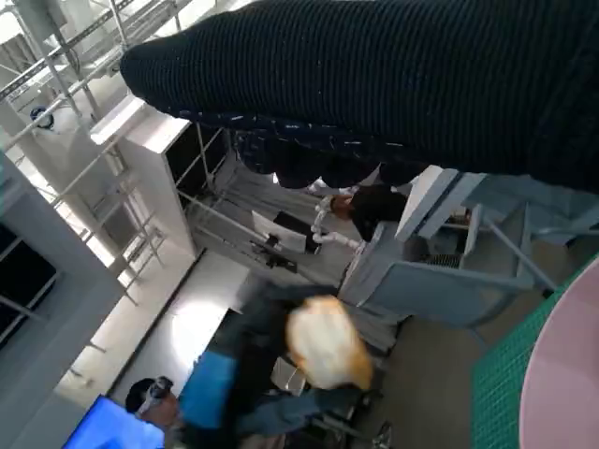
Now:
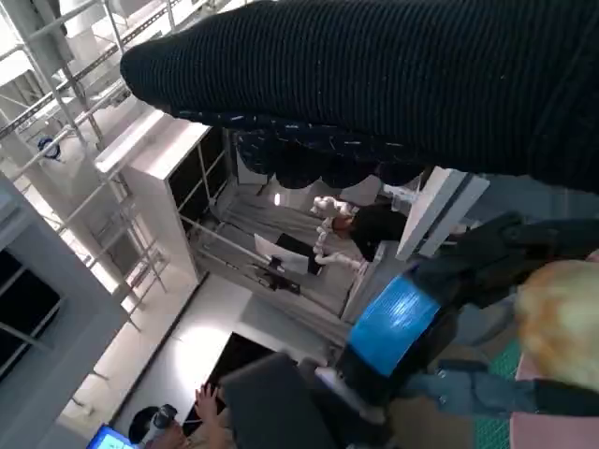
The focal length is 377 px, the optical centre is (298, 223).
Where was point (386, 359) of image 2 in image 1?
moved
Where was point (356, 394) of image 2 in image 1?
moved
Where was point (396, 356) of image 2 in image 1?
moved
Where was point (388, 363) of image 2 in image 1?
moved
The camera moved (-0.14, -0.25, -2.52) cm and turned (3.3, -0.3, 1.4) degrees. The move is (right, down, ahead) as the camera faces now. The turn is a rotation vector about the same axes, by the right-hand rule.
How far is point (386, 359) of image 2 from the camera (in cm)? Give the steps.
In image 1: it moved, so can't triangulate
Depth ≈ 19.2 cm
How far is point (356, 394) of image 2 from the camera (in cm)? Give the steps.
In image 1: it moved, so can't triangulate
Depth ≈ 19.6 cm
